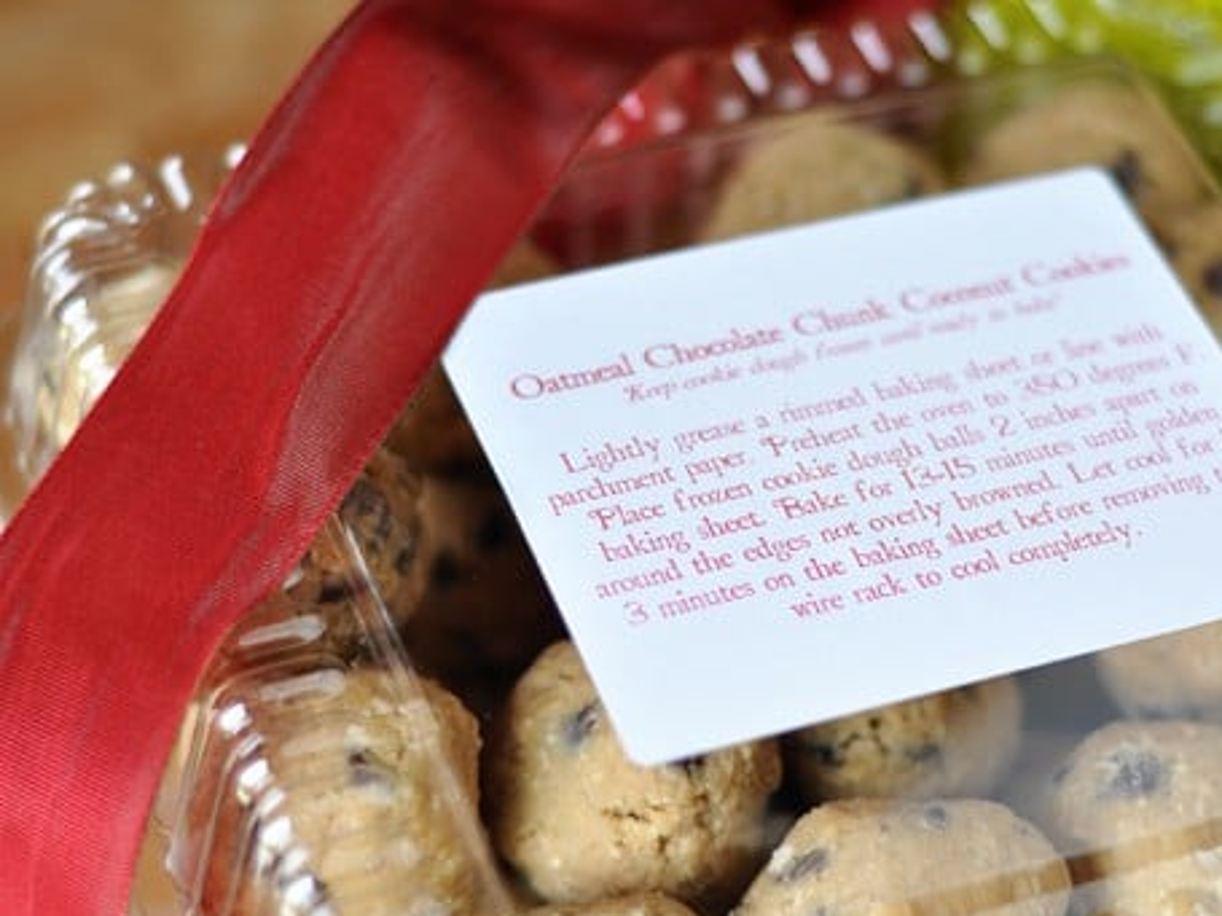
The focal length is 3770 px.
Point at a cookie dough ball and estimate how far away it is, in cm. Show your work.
Pixel: (619, 799)
Edges: (490, 745), (761, 860)
Apparent span = √((761 - 490)² + (860 - 745)²) = 294 px
Actual span ≈ 3.9 cm
Distance = focal length × actual span / apparent span = 3770 × 3.9 / 294 = 50.0 cm
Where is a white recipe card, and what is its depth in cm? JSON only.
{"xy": [882, 460], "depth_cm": 52.5}
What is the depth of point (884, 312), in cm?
55.1
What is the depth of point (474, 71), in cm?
56.0
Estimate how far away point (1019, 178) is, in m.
0.581
